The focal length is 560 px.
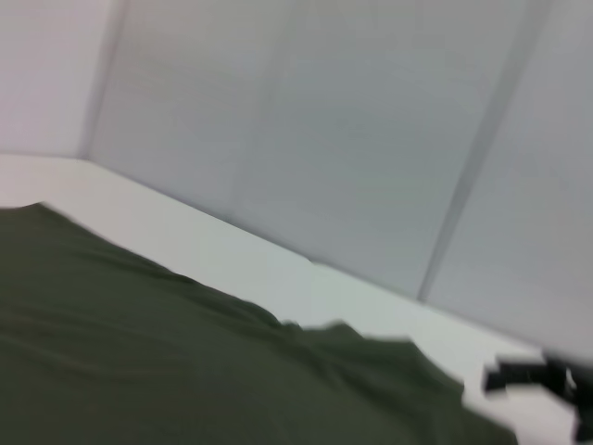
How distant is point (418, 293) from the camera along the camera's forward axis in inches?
34.04

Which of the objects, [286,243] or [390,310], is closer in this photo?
[390,310]

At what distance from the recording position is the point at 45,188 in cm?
89.0

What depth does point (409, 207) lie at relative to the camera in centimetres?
86.3

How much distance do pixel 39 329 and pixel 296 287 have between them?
1.202 ft

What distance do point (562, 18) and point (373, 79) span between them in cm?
26.7

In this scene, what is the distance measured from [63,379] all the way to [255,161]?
623 mm

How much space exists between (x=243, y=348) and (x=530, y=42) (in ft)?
1.873

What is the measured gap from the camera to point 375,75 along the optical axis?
0.877 metres

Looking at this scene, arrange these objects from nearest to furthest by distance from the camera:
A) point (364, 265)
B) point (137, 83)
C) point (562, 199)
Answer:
point (562, 199) → point (364, 265) → point (137, 83)

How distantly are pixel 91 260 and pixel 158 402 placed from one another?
0.927 ft

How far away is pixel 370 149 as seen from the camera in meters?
0.887

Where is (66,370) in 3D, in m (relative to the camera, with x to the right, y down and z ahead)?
(-0.169, 0.109, 0.430)

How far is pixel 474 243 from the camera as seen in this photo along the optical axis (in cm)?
82.2

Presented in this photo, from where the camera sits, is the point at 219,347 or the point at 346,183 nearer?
the point at 219,347

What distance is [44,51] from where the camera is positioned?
1.016 m

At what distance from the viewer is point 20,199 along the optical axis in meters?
0.801

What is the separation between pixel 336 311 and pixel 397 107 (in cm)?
34.1

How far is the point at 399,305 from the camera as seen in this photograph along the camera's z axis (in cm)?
81.8

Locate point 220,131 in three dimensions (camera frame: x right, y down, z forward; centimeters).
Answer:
(-12.4, -17.1, 101.7)

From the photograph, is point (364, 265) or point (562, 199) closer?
point (562, 199)

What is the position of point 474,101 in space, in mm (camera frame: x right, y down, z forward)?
(263, -178, 811)

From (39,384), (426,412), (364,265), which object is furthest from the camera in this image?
(364,265)
